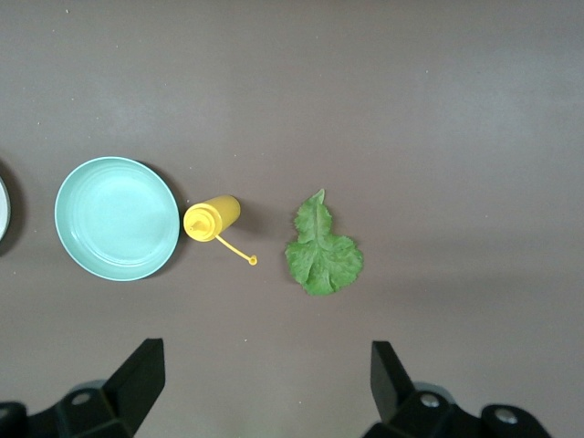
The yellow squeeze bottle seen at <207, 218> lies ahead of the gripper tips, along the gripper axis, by 26.0cm.
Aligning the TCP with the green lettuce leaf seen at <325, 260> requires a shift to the right.
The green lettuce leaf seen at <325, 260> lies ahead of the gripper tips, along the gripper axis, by 39.8cm.
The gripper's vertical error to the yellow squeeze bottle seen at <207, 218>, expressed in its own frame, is 3.2cm up.
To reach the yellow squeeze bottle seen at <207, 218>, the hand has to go left.
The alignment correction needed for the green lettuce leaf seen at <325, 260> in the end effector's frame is 6.4cm right and 5.1cm down.
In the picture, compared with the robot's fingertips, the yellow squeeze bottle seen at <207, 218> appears higher.
